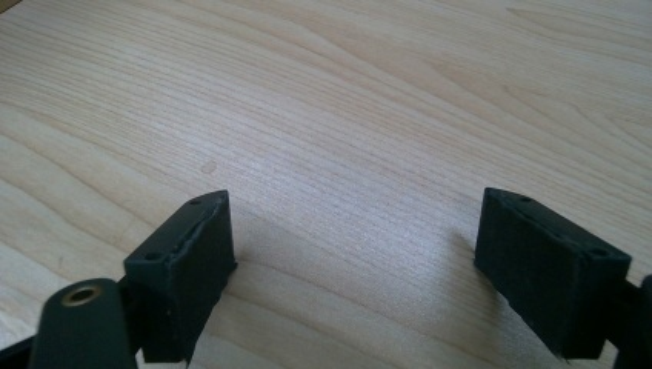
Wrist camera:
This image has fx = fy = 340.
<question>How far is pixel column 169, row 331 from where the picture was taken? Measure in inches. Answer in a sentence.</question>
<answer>From the viewpoint of this photo, pixel column 169, row 331 is 2.4 inches away.</answer>
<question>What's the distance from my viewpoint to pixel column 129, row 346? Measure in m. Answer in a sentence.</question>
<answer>Measured from the camera, pixel column 129, row 346 is 0.046 metres away.</answer>
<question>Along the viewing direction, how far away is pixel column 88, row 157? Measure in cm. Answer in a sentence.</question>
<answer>From the lens, pixel column 88, row 157 is about 12.1 centimetres away.</answer>
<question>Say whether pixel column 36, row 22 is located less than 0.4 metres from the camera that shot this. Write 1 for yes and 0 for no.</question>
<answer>1</answer>
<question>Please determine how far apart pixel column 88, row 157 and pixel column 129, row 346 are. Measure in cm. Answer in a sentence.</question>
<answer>The actual distance between pixel column 88, row 157 and pixel column 129, row 346 is close to 10.1 centimetres.</answer>
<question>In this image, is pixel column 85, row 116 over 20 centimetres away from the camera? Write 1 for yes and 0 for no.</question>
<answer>0</answer>
